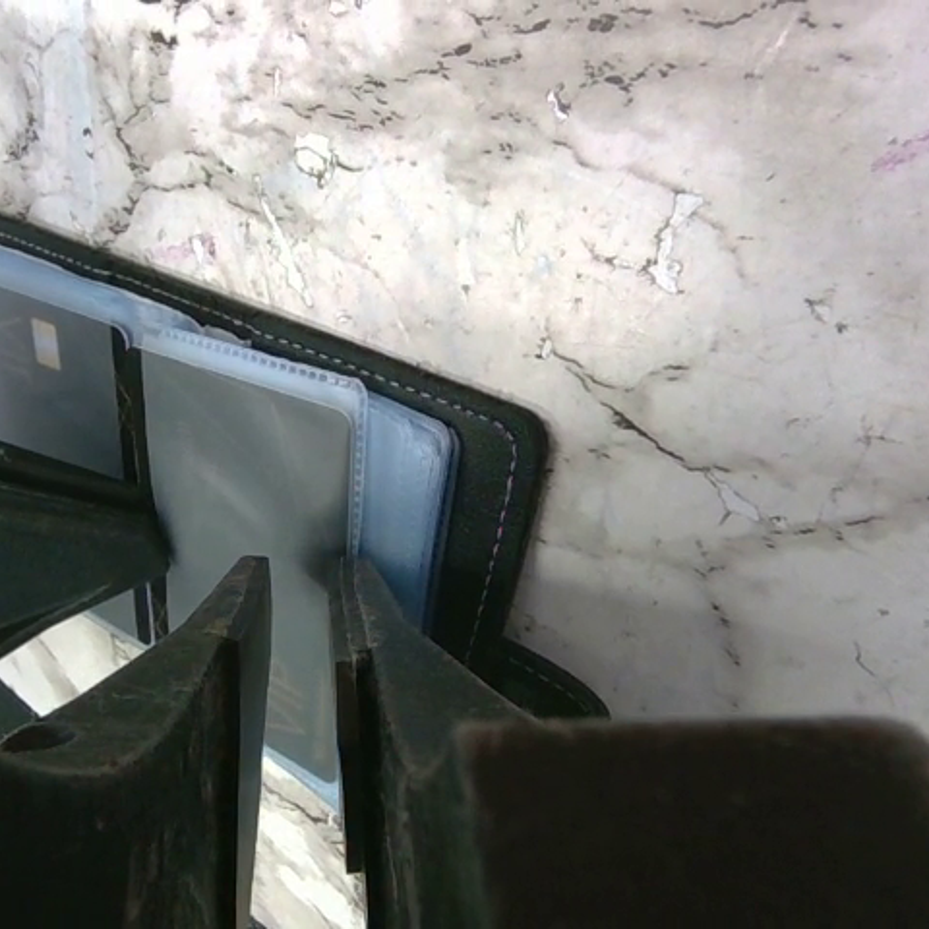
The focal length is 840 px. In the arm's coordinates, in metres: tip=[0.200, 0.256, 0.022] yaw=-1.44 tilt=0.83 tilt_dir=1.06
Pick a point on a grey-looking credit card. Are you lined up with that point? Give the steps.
Grey-looking credit card: at (248, 455)
Going straight down, the gripper lands at: (353, 544)
Error right in the picture ≈ -0.019 m
Error up in the picture ≈ 0.016 m
Picture right, in the arm's axes = (cos(yaw), sin(yaw)) = (cos(-1.44), sin(-1.44)) = (0.130, -0.991)
Picture up, in the arm's axes = (-sin(yaw), cos(yaw)) = (0.991, 0.130)
Move = error right × picture right + error up × picture up = -0.019 × (0.130, -0.991) + 0.016 × (0.991, 0.130) = (0.013, 0.021) m
Goal = tip + move = (0.200, 0.256) + (0.013, 0.021) = (0.213, 0.277) m
Length of the move = √(0.013² + 0.021²) = 0.025 m
Lined up (within 0.02 m)? 0.025 ≥ 0.02, so no
